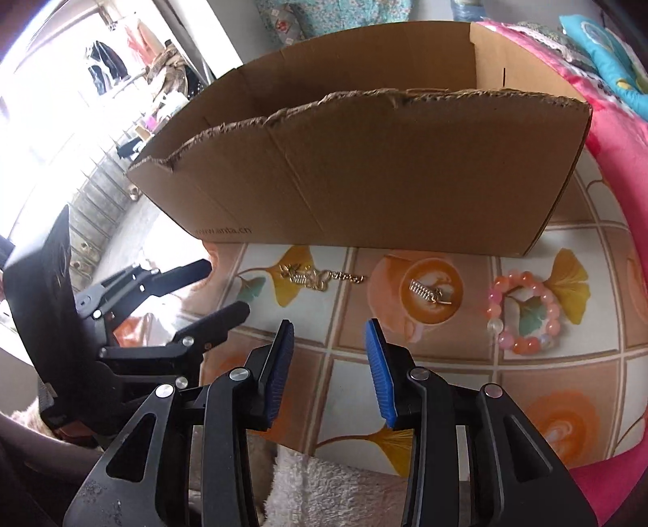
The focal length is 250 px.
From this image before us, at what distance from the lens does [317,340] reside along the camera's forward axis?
0.151 metres

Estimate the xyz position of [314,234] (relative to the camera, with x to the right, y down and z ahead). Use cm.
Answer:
(-1.2, -2.2, 17.2)

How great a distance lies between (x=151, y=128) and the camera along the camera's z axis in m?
1.140

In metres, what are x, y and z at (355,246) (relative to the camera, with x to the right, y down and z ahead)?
(0.017, -0.014, 0.174)

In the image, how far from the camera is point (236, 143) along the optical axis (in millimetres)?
104

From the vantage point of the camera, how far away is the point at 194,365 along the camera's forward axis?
11.9 centimetres

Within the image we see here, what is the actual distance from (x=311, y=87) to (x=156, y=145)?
0.199 m

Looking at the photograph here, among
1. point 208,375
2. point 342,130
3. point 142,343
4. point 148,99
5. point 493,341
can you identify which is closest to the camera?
point 342,130

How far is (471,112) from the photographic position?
0.065 meters

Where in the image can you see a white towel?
(324, 487)

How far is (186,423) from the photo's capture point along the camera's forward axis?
0.061 metres

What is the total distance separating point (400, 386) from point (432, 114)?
0.095 m

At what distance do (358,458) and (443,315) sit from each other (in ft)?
0.318

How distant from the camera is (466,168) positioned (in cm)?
8.8

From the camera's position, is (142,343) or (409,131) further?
(142,343)

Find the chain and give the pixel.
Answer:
[319,278]

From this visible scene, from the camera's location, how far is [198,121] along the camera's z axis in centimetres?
20.9

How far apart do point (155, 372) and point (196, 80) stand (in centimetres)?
218.3
